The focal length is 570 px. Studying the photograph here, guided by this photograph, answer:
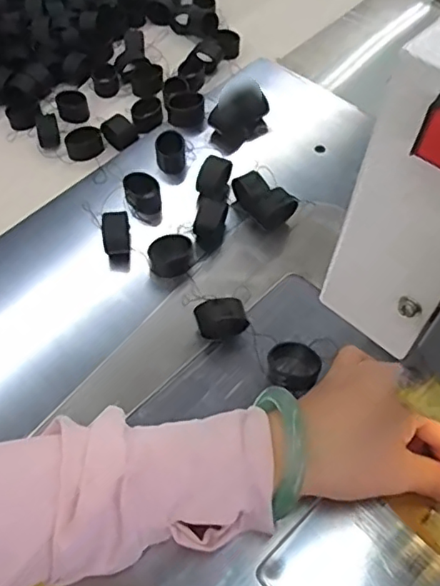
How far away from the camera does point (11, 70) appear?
521 mm

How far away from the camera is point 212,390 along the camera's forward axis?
0.369 meters

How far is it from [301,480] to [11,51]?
18.73 inches

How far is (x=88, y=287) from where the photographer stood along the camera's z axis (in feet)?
1.384

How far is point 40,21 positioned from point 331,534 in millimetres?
541

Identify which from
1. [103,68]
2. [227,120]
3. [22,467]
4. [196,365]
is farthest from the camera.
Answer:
[103,68]

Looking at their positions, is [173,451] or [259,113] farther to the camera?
[259,113]

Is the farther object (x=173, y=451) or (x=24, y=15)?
(x=24, y=15)

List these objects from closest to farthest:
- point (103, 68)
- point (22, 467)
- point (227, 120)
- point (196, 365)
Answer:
point (22, 467), point (196, 365), point (227, 120), point (103, 68)

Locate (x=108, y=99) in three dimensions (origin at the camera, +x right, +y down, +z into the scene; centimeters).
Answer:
(-10.9, -18.6, 53.2)

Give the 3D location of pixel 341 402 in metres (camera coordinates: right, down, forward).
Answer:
(0.060, 0.056, 0.304)

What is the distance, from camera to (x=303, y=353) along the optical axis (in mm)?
357

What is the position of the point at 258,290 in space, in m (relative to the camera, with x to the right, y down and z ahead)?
(0.025, -0.002, 0.411)

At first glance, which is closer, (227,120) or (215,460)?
(215,460)

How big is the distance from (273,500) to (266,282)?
0.166 meters

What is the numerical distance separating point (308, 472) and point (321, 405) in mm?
36

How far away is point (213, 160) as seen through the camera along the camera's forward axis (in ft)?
1.436

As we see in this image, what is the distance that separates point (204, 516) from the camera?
0.279 metres

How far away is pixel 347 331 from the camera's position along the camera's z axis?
391 millimetres

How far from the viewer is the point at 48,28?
1.819ft

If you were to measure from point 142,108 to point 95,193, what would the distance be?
0.107m

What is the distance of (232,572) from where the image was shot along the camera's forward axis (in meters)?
0.312

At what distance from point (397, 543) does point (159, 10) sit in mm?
538
